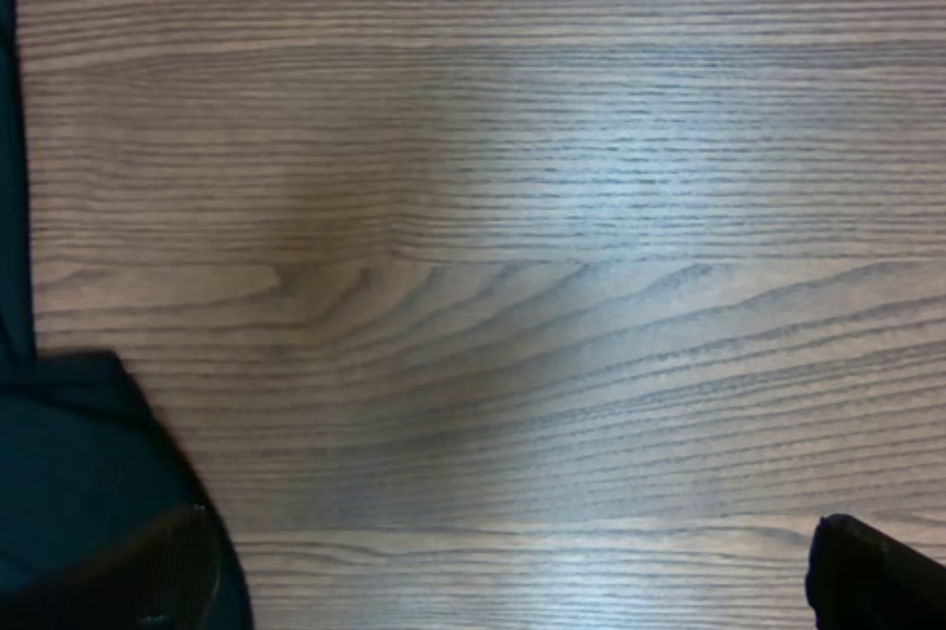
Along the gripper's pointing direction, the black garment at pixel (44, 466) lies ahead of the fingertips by 0.139 m.
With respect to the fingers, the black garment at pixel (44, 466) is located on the left.
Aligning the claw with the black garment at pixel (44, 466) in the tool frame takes 0.203 m to the left and 0.100 m down.
